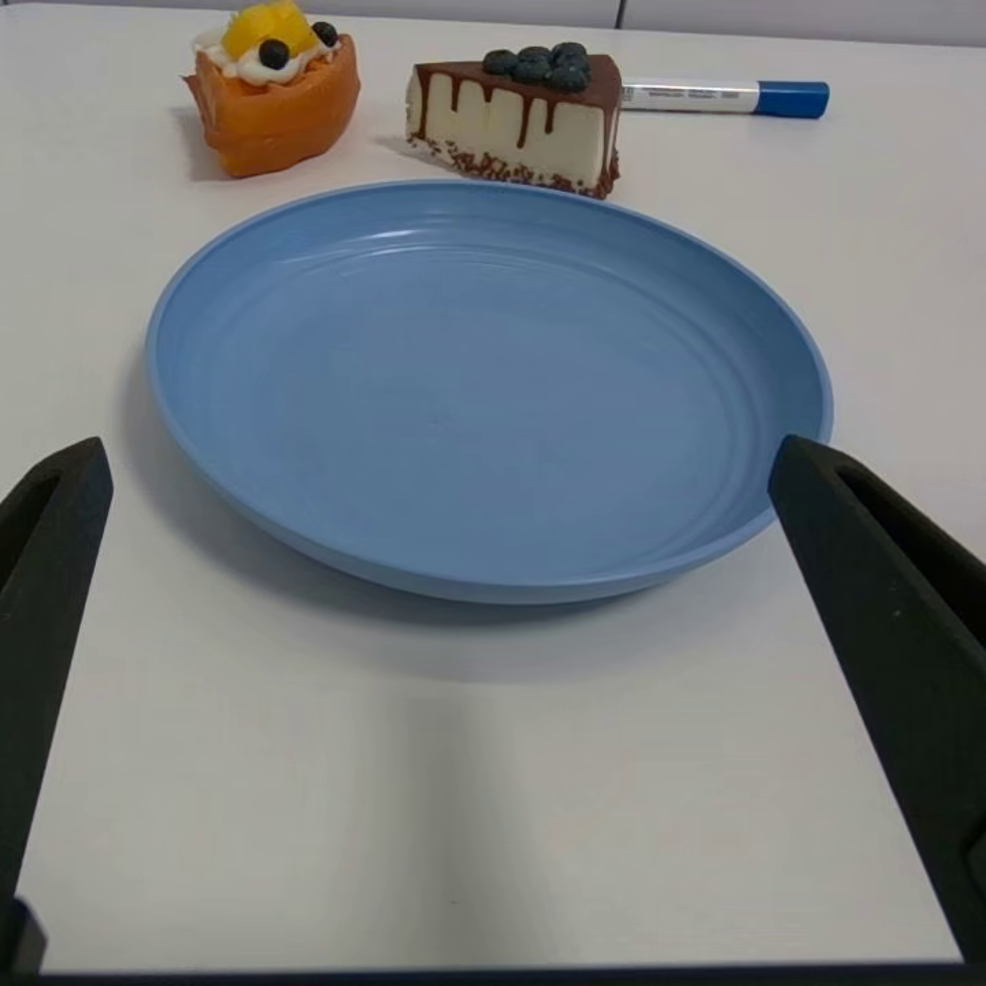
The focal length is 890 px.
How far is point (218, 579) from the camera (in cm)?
22.8
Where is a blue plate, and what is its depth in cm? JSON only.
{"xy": [488, 390], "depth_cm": 28.1}
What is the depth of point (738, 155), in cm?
43.4
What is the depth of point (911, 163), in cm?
43.3
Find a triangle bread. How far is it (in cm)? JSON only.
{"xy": [274, 92], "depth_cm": 37.6}
